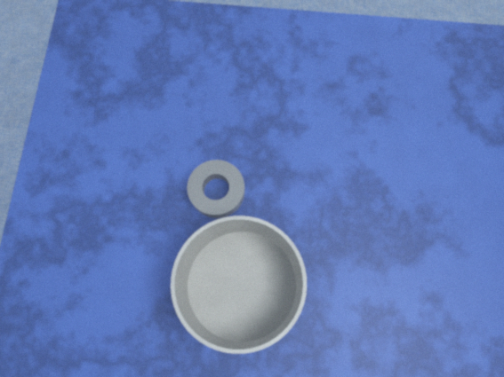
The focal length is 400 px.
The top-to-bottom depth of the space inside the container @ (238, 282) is 7 cm.
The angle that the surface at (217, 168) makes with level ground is 0 deg.
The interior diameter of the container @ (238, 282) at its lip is 12 cm.
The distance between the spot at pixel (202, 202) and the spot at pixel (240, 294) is 11 cm.
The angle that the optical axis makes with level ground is 74 deg.
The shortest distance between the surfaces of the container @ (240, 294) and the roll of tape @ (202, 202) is 2 cm.
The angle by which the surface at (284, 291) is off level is 0 deg.
